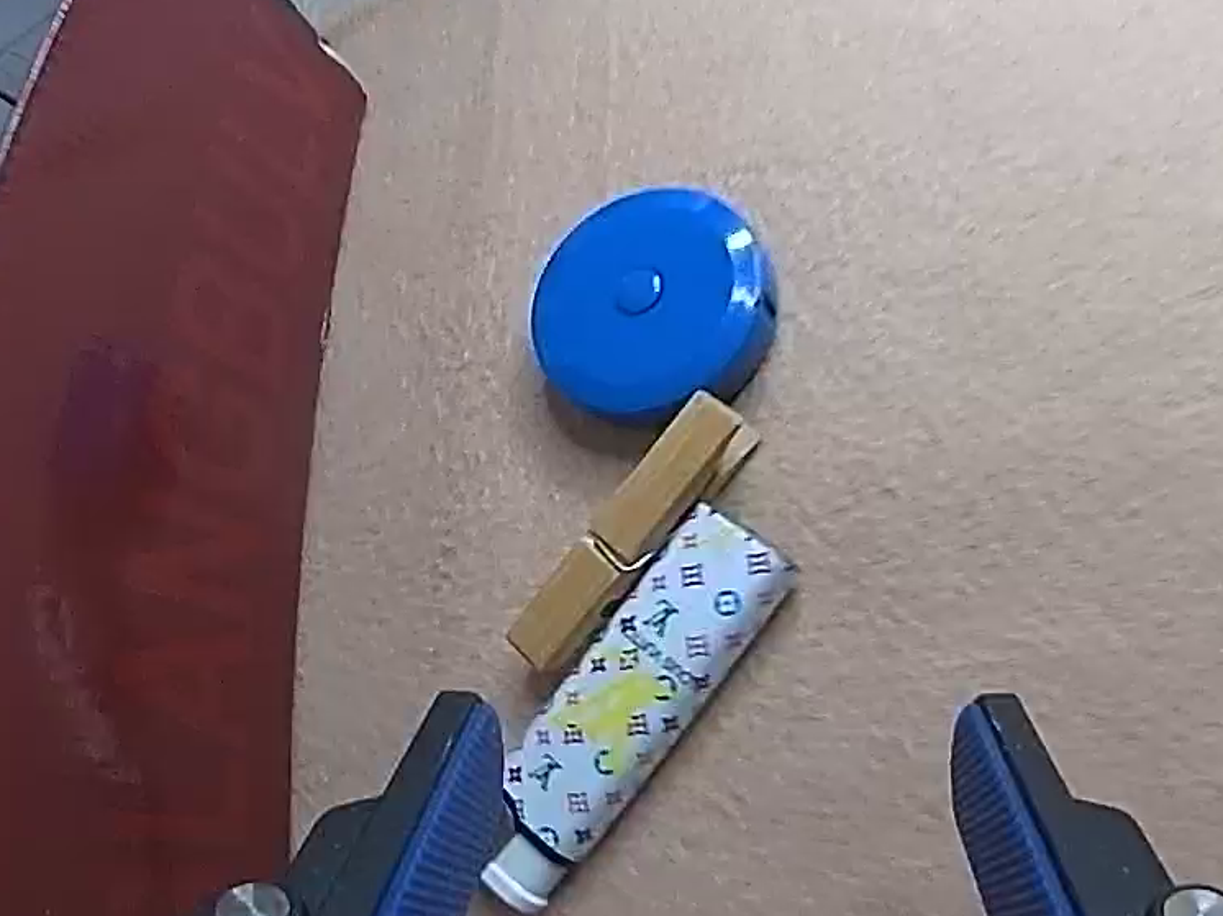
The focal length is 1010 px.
If the wooden clothespin near [633, 531] were picked up and set down at the box near [130, 466], it would have traveled across the image to the left.
If the blue round tape measure near [650, 305] were picked up and set down at the box near [130, 466], it would have traveled across the image to the left.
The patterned lighter near [654, 703] lies, in relation to the box near [130, 466], on the right side of it in the image.
